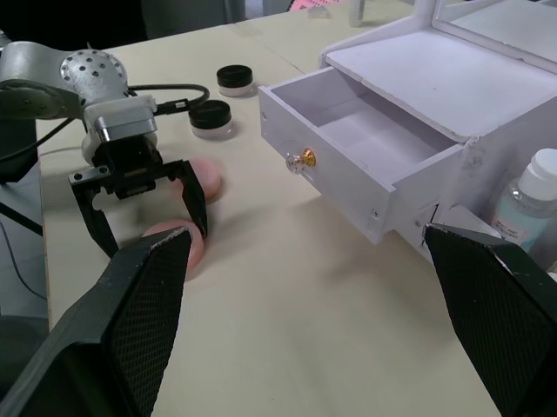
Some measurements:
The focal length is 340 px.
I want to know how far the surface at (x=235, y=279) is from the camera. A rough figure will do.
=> About 11 in.
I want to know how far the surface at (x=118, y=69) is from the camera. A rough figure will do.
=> About 13 in.
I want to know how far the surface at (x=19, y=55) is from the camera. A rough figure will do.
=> About 12 in.
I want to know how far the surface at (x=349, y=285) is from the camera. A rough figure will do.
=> About 11 in.
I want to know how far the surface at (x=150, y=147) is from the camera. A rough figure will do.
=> About 12 in.
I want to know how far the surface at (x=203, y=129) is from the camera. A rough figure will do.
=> About 17 in.
